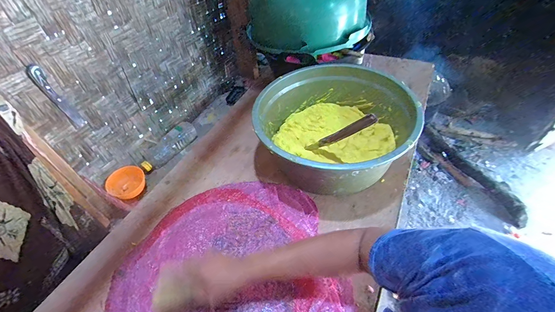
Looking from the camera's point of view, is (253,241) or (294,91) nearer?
(253,241)

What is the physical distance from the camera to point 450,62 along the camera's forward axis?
5.782 ft

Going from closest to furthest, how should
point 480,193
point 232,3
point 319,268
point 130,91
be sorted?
point 319,268, point 130,91, point 232,3, point 480,193

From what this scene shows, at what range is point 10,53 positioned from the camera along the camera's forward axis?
54.6 cm

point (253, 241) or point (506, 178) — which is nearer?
point (253, 241)

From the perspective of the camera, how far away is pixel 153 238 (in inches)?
24.95

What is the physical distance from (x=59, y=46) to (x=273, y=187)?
24.20 inches

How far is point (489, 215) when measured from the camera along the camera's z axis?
164.5 centimetres

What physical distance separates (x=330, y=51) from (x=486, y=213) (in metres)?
1.541

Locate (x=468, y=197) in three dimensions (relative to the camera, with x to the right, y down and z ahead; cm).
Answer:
(128.4, 28.1, 176.2)

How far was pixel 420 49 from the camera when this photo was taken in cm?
229.2

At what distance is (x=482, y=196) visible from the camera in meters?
1.753

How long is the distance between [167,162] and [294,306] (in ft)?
2.141

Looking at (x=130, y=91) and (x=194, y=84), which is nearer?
(x=130, y=91)

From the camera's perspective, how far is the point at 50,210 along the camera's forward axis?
569mm

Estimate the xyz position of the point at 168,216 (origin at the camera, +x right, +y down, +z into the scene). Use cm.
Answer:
(-28.3, 15.7, 68.1)

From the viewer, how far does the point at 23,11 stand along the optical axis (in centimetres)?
54.2

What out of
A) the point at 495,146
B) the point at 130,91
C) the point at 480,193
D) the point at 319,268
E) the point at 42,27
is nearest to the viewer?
the point at 319,268

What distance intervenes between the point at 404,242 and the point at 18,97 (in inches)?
31.89

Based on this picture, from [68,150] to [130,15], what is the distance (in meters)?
0.411

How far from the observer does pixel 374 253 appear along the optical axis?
0.384 metres

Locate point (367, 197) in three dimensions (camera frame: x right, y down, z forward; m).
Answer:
(0.239, 0.112, 0.700)

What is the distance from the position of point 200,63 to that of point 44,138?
0.577m
